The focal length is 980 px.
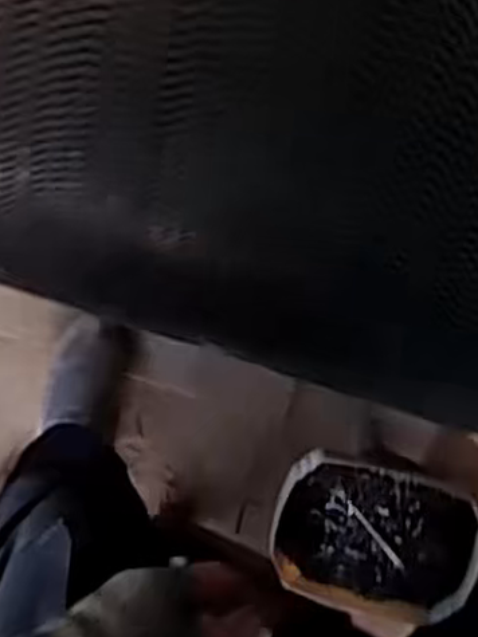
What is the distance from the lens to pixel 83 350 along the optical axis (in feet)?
4.067

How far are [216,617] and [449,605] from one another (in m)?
0.433

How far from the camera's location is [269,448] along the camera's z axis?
1299 millimetres

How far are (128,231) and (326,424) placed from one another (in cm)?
68.4

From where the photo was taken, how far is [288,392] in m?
1.278

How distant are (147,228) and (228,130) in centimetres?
8.6

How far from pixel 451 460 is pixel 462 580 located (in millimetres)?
368

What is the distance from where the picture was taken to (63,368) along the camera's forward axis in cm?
125.7

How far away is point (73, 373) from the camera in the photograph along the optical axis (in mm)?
1248

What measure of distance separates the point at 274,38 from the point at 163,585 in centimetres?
34.6

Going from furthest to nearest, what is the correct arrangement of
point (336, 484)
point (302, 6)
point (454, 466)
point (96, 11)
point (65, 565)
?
1. point (454, 466)
2. point (336, 484)
3. point (65, 565)
4. point (302, 6)
5. point (96, 11)

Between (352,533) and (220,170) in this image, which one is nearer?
(220,170)

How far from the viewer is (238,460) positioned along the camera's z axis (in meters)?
1.305

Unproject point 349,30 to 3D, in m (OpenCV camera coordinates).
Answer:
(0.070, -0.184, 0.617)

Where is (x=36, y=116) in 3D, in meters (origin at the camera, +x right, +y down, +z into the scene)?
(-0.122, -0.122, 0.588)

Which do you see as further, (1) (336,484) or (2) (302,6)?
(1) (336,484)

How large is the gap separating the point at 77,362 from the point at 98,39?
2.422 feet

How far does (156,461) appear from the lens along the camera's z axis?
1.307m

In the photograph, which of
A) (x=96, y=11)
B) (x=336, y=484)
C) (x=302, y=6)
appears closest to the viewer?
(x=96, y=11)

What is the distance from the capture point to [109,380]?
49.30 inches

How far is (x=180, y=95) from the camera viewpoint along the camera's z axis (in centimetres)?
56.4

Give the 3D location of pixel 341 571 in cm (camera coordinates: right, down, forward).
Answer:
(9.3, 23.0, 89.4)
